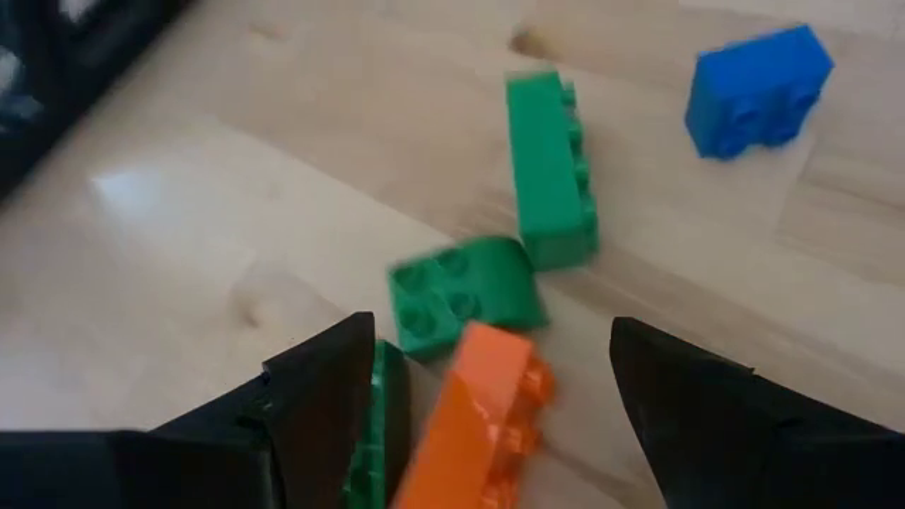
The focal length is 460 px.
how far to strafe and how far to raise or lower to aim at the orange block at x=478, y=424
left: 0.4 cm, down: 2.4 cm
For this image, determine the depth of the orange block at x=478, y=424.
around 11.7 cm
